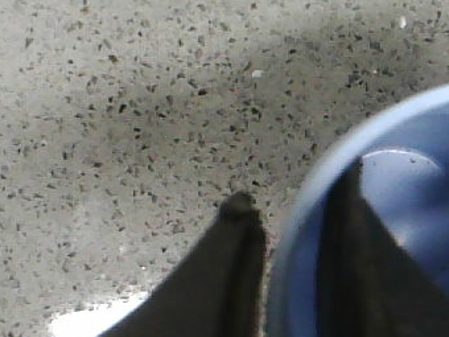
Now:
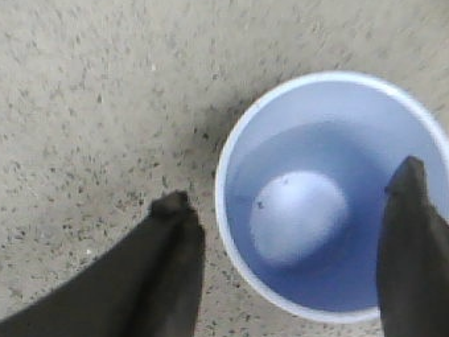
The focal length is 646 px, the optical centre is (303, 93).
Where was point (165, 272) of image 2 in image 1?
on the gripper
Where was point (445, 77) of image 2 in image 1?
out of view
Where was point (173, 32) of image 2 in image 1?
out of view
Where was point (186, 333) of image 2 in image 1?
on the gripper
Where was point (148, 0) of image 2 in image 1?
out of view
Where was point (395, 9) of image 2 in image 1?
out of view
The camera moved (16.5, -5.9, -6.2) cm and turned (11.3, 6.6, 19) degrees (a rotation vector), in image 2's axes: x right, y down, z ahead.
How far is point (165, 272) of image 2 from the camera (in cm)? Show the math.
In image 1: it moves with the camera, so can't triangulate
Estimated depth ≈ 9.5 cm
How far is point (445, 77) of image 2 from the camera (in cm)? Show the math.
In image 1: out of view, so can't triangulate
Estimated depth ≈ 33.0 cm
